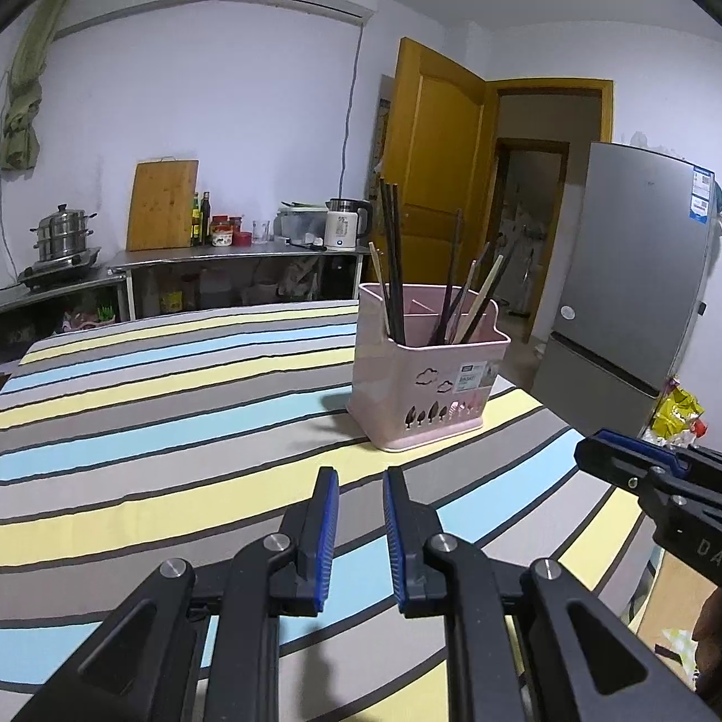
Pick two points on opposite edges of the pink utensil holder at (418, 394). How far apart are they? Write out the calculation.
True span ~ 15.5 cm
Edge pixels: (354, 362), (496, 377)
Span in pixels = sqrt((496 - 354)**2 + (377 - 362)**2) = 143 px
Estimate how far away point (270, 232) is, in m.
1.61
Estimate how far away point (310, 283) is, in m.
1.71
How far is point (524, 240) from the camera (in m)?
3.57
